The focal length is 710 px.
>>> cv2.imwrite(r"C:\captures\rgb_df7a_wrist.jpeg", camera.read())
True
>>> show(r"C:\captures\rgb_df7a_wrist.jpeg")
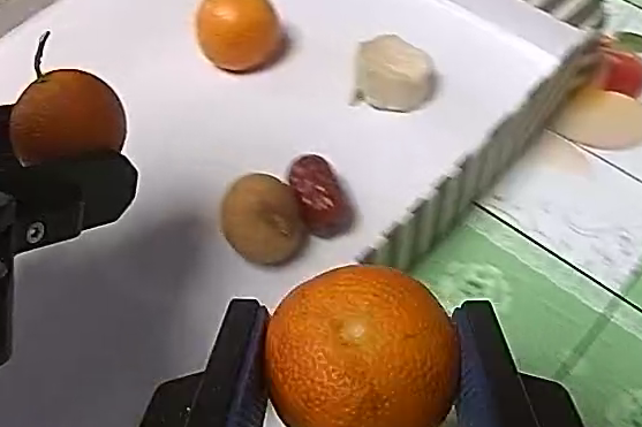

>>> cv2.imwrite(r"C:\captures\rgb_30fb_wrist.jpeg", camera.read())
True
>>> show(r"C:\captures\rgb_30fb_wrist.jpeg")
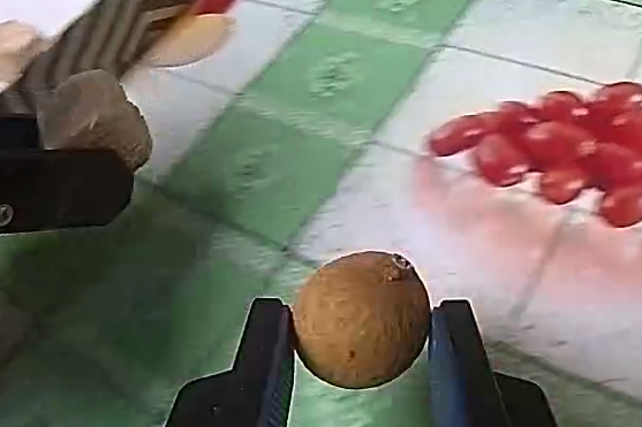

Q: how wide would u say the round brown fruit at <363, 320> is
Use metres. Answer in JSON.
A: {"answer_m": 0.02}
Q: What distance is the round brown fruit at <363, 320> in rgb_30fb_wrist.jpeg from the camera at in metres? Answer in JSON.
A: {"answer_m": 0.11}
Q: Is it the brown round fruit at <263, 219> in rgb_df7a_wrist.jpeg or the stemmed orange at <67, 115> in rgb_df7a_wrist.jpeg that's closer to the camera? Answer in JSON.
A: {"answer": "stemmed orange"}
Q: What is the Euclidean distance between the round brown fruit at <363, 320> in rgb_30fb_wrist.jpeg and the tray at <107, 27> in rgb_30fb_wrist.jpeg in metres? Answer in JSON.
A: {"answer_m": 0.20}
